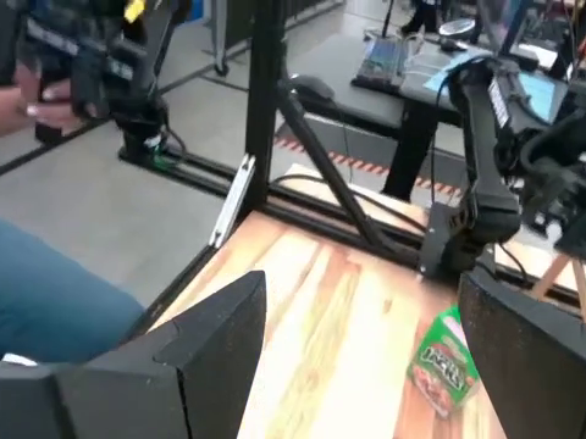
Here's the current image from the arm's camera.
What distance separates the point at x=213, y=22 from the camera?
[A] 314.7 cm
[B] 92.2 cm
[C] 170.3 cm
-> [A] 314.7 cm
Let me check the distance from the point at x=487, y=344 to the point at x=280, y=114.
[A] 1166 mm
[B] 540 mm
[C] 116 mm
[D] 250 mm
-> [B] 540 mm
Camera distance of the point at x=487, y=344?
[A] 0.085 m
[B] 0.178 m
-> [A] 0.085 m
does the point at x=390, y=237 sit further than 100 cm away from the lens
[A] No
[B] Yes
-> [A] No
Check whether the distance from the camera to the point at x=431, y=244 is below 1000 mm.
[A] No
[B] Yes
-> [B] Yes
